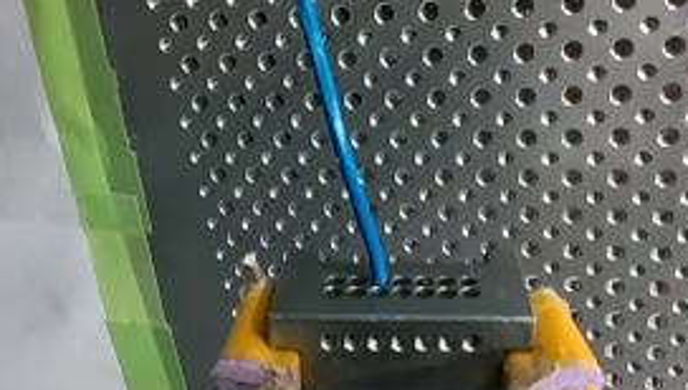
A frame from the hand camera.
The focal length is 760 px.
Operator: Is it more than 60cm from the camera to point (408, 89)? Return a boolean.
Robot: false
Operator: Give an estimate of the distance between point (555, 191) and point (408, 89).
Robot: 8.4cm
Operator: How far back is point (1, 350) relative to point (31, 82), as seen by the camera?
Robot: 11.9cm
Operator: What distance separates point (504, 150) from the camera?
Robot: 34.7cm
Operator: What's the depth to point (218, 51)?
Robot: 36.4cm
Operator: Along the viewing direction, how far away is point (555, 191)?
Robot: 35.1cm
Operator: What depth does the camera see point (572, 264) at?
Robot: 36.6cm
